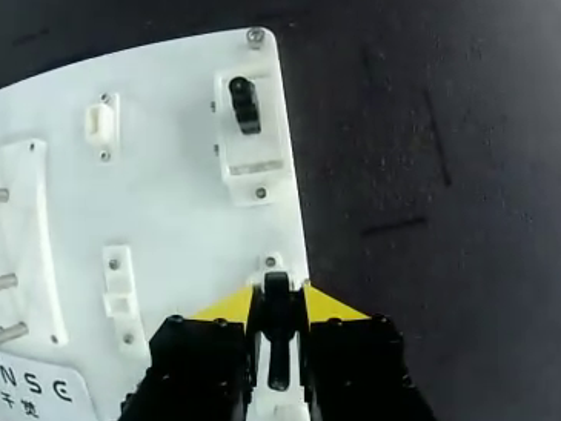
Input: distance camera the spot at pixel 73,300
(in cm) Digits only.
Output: 14.9
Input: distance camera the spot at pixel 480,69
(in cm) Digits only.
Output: 16.4
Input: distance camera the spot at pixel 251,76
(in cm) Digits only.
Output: 13.2
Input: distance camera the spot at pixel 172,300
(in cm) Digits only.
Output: 15.1
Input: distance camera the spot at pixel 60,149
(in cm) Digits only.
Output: 14.9
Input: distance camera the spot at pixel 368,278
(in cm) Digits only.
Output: 16.1
